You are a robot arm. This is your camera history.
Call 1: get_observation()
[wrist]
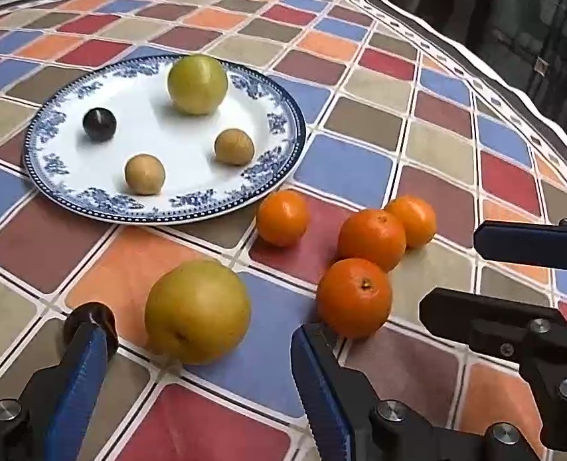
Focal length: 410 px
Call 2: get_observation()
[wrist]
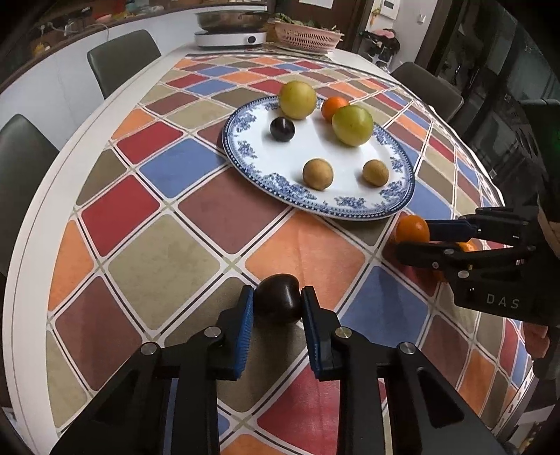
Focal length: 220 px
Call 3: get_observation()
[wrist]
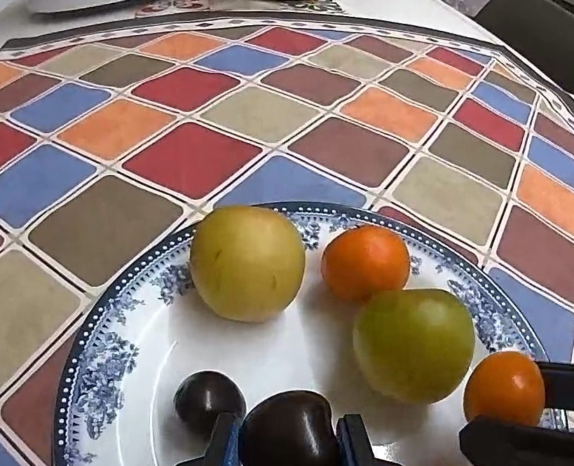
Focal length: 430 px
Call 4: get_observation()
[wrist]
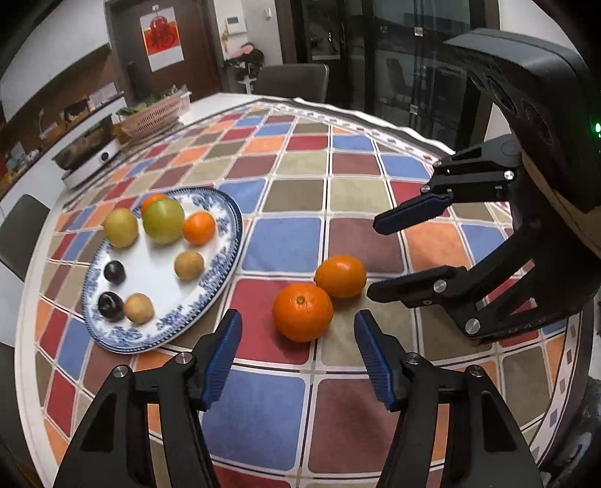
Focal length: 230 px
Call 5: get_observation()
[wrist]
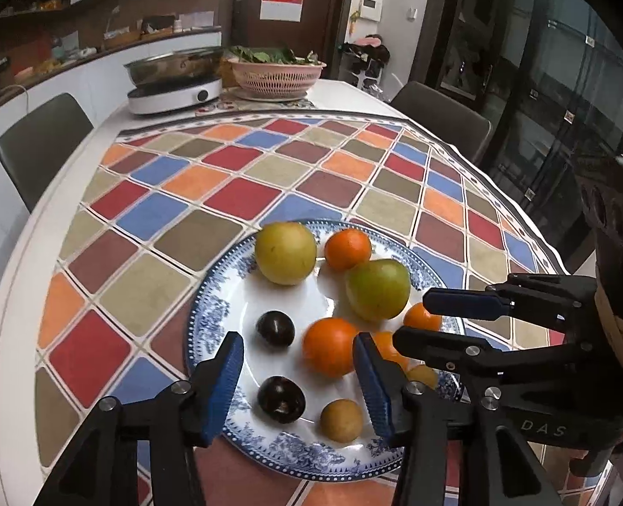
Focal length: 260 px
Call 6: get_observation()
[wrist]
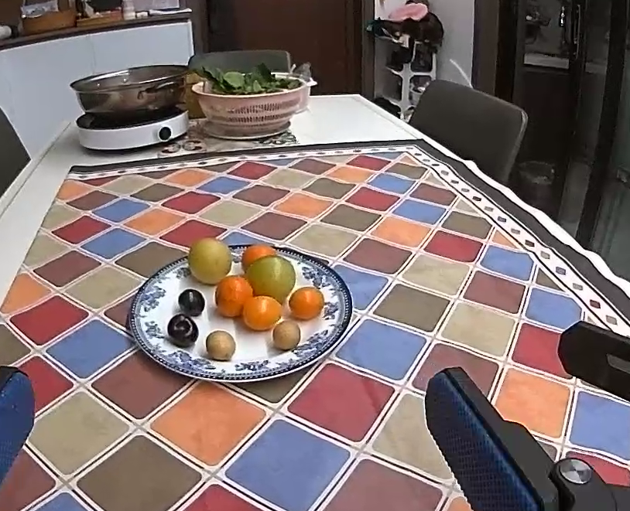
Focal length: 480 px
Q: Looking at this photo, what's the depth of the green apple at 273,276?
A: The camera sees the green apple at 273,276 at a depth of 0.46 m.
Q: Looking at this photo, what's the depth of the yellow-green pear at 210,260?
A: The image puts the yellow-green pear at 210,260 at a depth of 0.48 m.
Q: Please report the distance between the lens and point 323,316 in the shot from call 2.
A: Seen from the camera, point 323,316 in the shot from call 2 lies at a depth of 0.09 m.
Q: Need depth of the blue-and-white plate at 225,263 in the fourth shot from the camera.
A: The depth of the blue-and-white plate at 225,263 in the fourth shot is 0.19 m.
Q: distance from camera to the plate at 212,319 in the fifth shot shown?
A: The camera sees the plate at 212,319 in the fifth shot shown at a depth of 0.17 m.
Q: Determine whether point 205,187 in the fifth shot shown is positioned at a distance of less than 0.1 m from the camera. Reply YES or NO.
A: NO
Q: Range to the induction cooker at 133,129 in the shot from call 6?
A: The image puts the induction cooker at 133,129 in the shot from call 6 at a depth of 0.86 m.
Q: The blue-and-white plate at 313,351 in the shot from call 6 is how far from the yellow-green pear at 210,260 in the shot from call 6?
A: The yellow-green pear at 210,260 in the shot from call 6 and the blue-and-white plate at 313,351 in the shot from call 6 sit about 0.15 m from each other.
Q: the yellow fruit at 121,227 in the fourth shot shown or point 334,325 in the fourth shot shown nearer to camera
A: Between the yellow fruit at 121,227 in the fourth shot shown and point 334,325 in the fourth shot shown, the one more in the foreground is point 334,325 in the fourth shot shown.
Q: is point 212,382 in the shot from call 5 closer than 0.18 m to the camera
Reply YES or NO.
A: YES
